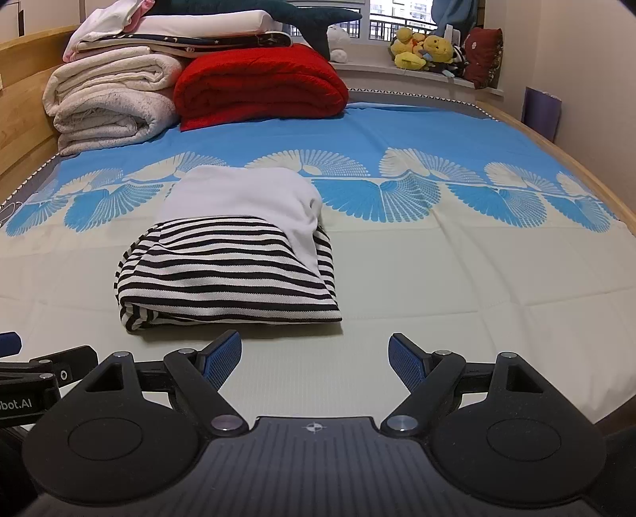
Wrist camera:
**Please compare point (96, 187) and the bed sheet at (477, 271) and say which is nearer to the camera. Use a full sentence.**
For point (96, 187) versus the bed sheet at (477, 271), closer to the camera is the bed sheet at (477, 271).

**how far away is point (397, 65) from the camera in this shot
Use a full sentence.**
The camera sees point (397, 65) at a depth of 119.6 cm.

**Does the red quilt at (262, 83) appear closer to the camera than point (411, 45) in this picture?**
Yep

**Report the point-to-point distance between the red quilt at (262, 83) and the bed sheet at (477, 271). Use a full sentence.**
The distance from the red quilt at (262, 83) to the bed sheet at (477, 271) is 80.3 cm.

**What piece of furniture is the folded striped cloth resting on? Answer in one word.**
Bed

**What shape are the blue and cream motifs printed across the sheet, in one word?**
Fans

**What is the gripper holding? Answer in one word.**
Nothing

